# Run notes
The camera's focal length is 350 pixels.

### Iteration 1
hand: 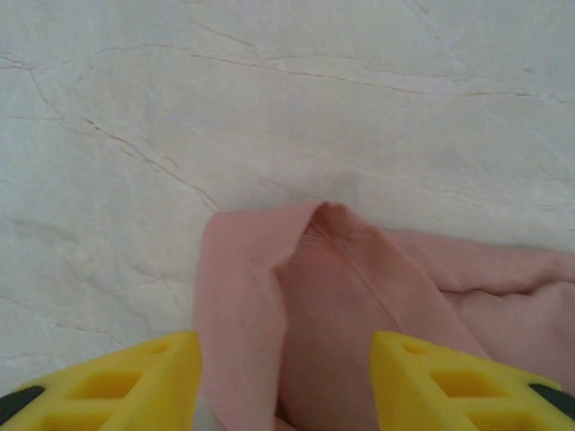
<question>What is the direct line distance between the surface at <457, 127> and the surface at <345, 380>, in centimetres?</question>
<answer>~10.9 cm</answer>
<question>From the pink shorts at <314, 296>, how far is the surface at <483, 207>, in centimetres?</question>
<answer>~7.4 cm</answer>
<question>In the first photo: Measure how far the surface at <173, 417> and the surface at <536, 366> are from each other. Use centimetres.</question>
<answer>~13.0 cm</answer>

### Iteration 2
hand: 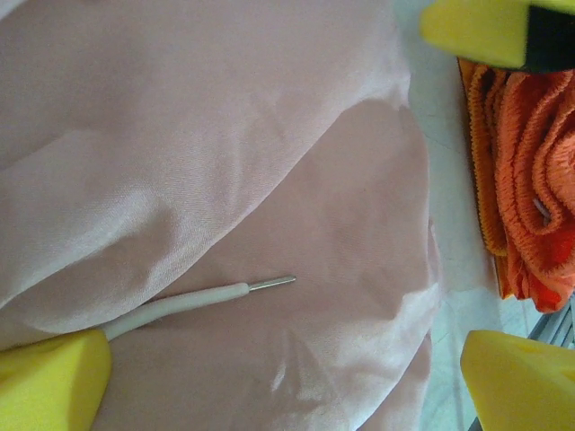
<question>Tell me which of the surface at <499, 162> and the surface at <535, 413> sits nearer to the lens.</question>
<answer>the surface at <535, 413></answer>

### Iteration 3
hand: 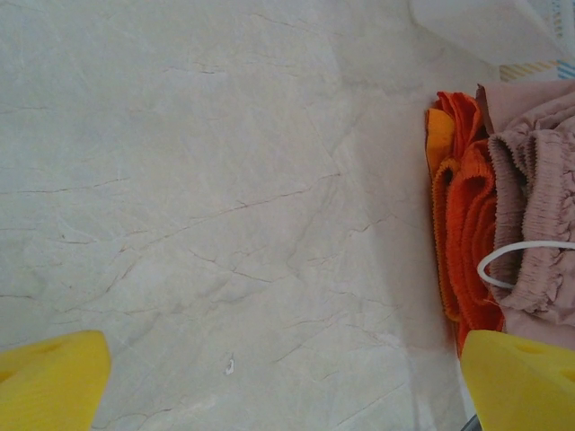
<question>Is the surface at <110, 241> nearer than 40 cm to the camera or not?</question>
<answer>yes</answer>
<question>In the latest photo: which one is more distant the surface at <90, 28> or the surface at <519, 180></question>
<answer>the surface at <519, 180></answer>
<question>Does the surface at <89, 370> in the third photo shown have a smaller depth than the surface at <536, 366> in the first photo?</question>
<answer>yes</answer>
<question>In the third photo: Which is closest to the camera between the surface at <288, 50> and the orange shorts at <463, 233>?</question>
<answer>the surface at <288, 50></answer>
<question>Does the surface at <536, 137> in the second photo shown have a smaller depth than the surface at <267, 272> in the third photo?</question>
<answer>no</answer>
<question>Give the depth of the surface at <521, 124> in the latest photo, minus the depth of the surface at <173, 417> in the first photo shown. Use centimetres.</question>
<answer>25.1 cm</answer>
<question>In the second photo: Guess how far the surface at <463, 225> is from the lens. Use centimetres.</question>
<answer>~29.8 cm</answer>
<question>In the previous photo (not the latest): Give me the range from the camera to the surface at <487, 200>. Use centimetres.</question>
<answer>~30.4 cm</answer>
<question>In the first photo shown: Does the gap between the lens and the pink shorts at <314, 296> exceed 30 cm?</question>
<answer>no</answer>
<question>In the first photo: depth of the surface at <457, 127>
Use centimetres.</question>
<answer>~13.5 cm</answer>
